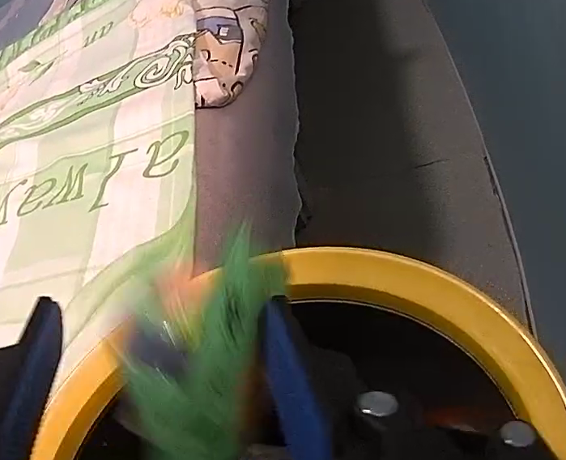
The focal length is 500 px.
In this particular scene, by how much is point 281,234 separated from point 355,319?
0.304m

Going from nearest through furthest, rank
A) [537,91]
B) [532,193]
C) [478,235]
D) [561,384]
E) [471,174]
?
[561,384] < [537,91] < [532,193] < [478,235] < [471,174]

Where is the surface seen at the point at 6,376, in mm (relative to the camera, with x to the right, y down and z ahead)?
(-55, 32, 88)

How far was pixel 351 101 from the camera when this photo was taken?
46.28 inches

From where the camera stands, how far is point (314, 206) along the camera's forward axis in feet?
3.340

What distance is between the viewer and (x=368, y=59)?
1249mm

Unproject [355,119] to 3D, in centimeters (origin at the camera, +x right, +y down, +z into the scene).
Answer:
(17.5, -25.0, 113.2)

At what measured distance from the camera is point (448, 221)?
2.886 ft

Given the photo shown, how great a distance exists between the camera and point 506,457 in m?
0.080

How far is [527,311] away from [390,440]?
0.752m

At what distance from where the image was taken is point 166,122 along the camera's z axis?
1.666 ft

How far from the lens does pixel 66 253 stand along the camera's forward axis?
440 mm

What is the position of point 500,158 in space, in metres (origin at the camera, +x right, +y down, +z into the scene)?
(0.389, -0.113, 0.811)

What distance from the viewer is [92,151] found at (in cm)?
52.7

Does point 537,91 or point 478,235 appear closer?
point 537,91

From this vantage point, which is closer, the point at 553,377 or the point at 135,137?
the point at 553,377

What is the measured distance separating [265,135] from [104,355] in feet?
1.236

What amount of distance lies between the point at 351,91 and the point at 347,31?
0.919ft

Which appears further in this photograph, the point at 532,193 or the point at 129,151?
the point at 532,193

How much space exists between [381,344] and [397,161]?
2.635 feet

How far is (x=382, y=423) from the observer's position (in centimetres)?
8.6

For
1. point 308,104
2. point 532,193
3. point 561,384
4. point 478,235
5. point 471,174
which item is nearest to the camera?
point 561,384

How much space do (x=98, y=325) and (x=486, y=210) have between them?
2.360 feet
